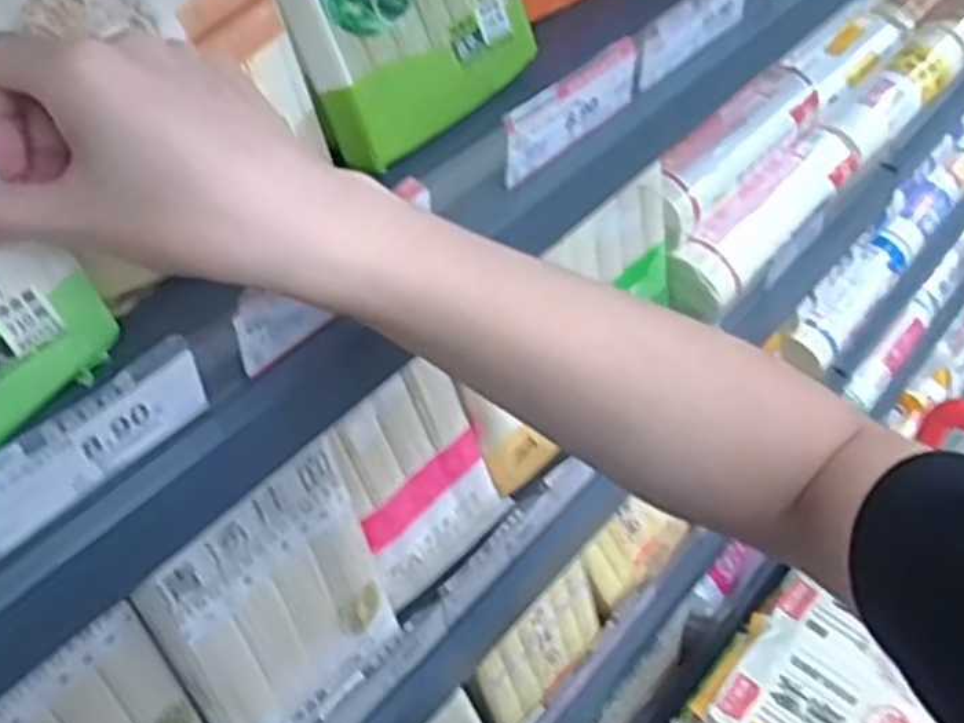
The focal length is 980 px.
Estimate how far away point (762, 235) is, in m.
0.847
